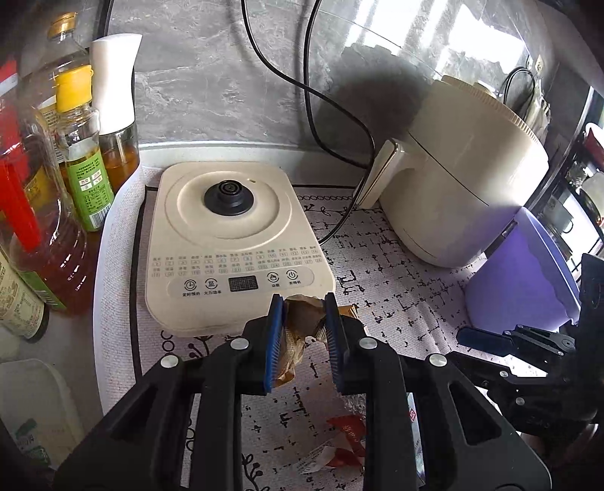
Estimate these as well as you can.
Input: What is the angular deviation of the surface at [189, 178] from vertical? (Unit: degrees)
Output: 88
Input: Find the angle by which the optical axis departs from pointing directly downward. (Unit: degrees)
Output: 44
